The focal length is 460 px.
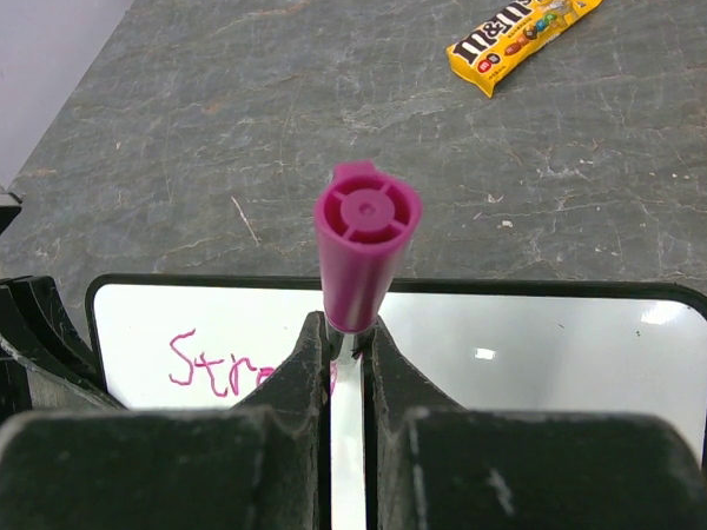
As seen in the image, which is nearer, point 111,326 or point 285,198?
point 111,326

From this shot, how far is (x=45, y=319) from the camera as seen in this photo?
0.889ft

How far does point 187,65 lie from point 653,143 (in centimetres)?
50.8

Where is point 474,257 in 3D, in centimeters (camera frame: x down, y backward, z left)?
(-0.6, -34.2, -9.0)

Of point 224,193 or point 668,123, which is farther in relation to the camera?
point 224,193

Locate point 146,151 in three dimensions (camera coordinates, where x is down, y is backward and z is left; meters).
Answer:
(-0.129, -0.520, 0.234)

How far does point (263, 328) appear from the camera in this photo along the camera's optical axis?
22.1cm

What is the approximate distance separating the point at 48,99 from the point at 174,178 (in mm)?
339

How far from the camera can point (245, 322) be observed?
8.82 inches

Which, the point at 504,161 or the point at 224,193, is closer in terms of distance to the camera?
the point at 504,161

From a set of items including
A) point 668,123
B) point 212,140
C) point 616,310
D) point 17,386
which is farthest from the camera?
point 212,140

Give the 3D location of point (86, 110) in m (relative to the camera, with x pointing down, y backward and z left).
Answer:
(-0.202, -0.597, 0.348)

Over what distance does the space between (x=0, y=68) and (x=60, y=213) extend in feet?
0.826

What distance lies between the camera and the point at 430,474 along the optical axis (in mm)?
33

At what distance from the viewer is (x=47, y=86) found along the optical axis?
2.156 ft

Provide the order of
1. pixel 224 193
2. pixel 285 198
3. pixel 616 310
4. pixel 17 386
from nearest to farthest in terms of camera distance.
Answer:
pixel 616 310 → pixel 17 386 → pixel 285 198 → pixel 224 193

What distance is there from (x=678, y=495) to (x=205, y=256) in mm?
428

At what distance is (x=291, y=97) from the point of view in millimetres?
481

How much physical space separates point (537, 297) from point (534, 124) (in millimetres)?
249

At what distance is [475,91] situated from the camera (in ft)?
1.335

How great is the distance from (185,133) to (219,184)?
0.098 metres

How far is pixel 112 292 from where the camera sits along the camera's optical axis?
25.1cm

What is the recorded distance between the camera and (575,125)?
14.23 inches
